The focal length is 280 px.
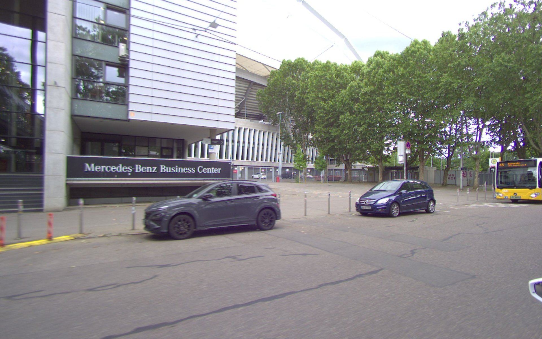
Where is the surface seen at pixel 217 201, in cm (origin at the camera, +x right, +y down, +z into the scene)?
(-160, 83, 797)

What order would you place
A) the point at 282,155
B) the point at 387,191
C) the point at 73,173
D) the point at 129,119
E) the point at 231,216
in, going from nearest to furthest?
1. the point at 231,216
2. the point at 387,191
3. the point at 73,173
4. the point at 129,119
5. the point at 282,155

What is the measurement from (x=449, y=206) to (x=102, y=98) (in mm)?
19668

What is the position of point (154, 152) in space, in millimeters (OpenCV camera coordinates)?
(-9961, -1556, 23331)

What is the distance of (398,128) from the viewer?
39.0m

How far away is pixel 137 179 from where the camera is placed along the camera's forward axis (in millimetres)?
14166

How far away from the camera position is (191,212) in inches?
300

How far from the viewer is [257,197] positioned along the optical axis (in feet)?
28.3

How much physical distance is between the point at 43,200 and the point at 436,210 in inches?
680

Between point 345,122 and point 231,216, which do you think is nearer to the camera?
point 231,216

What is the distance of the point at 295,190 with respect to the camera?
25338mm

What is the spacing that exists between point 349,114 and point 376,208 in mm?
38482

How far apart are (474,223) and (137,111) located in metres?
15.1

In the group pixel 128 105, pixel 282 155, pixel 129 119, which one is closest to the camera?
pixel 128 105

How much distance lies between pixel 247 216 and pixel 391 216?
6082 millimetres

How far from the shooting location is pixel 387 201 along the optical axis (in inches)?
459

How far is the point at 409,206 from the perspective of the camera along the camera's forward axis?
12.5m

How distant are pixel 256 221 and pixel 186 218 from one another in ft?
6.95

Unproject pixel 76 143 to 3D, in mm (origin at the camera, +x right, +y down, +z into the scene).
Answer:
(-12699, -1720, 17994)

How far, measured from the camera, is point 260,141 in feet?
237

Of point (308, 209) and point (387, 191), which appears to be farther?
point (308, 209)

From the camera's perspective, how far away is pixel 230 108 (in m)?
16.7

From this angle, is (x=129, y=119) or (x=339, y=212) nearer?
(x=339, y=212)
